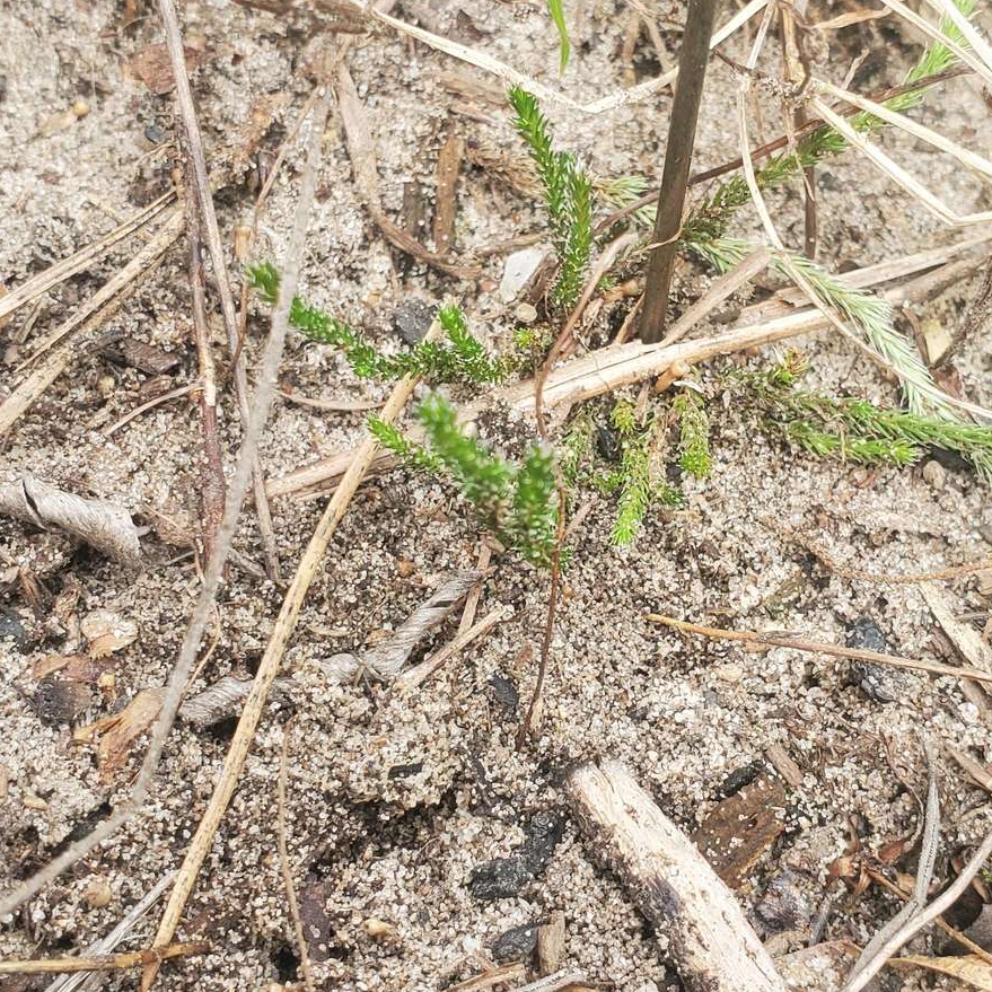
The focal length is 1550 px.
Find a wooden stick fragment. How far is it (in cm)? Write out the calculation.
Pixel: (268, 676)
Endpoints: (142, 991), (433, 325)
Span in the image = sqrt((433 - 142)**2 + (991 - 325)**2) = 727 px
True span ~ 12.5 cm
Distance = focal length * true span / span in the image = 1550 * 12.5 / 727 = 26.7 cm
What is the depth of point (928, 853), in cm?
25.9
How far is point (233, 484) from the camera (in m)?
0.28
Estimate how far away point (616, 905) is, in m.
0.25
